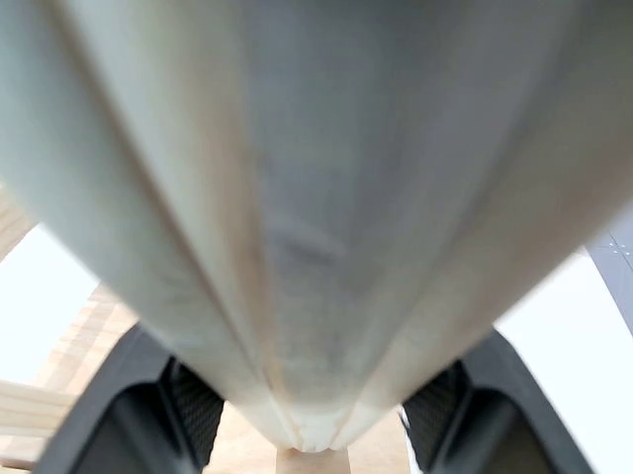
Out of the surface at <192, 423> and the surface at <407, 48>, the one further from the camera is the surface at <192, 423>.
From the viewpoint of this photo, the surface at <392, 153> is 3.7 centimetres away.
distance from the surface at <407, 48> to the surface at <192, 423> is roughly 7.4 centimetres
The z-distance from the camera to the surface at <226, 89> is 3.5 centimetres.
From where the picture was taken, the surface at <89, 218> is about 4.1 centimetres away.
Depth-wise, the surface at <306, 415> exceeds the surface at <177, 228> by 2.6 centimetres.
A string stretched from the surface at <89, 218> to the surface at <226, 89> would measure 2.6 centimetres.
